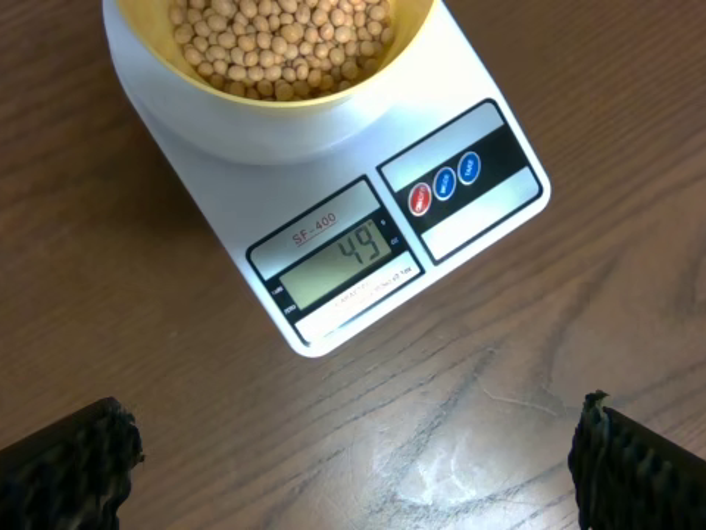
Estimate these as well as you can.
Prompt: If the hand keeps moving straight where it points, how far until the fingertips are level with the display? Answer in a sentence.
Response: The fingertips would come level with the display after a forward move of 5.2 in.

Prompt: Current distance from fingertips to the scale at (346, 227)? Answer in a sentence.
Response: Right now, the scale is 5.5 in from the gripper tips.

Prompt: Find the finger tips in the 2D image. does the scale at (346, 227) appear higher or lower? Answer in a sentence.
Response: In the 2D image, the scale at (346, 227) appears higher than the finger tips.

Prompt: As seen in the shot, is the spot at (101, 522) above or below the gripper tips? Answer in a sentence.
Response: In the shot, the spot at (101, 522) is below the gripper tips.

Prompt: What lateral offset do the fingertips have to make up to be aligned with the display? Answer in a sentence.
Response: With respect to the gripper tips, the lateral displacement of the display is 0.4 in left.

